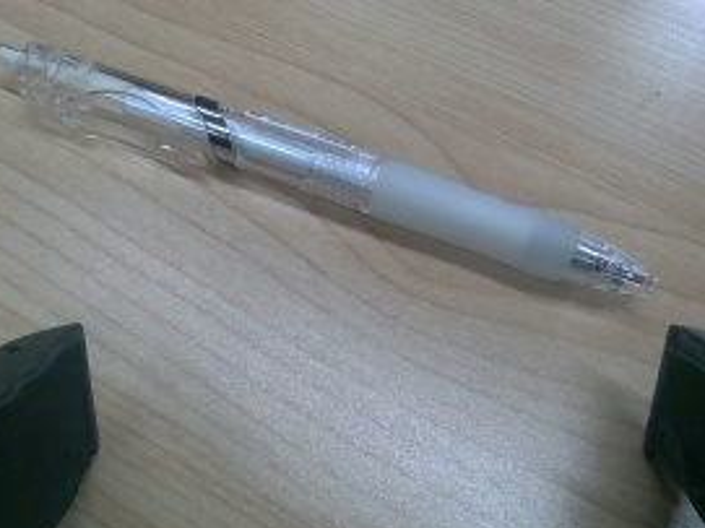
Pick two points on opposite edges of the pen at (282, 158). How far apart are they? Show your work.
Actual size ≈ 14.1 cm
Opposite edges: (14, 74), (652, 274)
Size in pixels = √((652 - 14)² + (274 - 74)²) = 669 px
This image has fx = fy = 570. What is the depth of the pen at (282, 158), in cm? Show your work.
Depth = focal length · actual size / size in pixels = 570 · 14.1 / 669 = 12.0 cm
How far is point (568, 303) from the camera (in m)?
0.11
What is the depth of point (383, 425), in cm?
9.8
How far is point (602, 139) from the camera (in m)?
0.13
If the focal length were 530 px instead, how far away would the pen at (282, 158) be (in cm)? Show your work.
Depth = focal length · actual size / size in pixels = 530 · 14.1 / 669 = 11.2 cm
